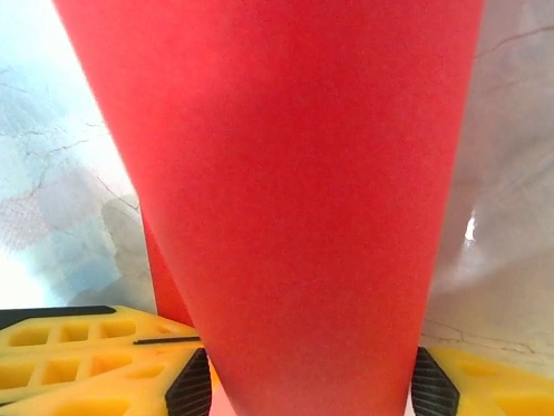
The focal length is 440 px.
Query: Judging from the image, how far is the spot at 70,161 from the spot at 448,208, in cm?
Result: approximately 11.4 cm
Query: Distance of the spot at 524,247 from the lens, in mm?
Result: approximately 74 mm
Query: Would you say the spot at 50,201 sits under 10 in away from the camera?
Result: yes
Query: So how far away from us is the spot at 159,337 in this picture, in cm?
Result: approximately 13.6 cm
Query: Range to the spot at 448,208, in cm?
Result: approximately 7.9 cm
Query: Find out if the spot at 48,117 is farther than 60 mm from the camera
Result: yes
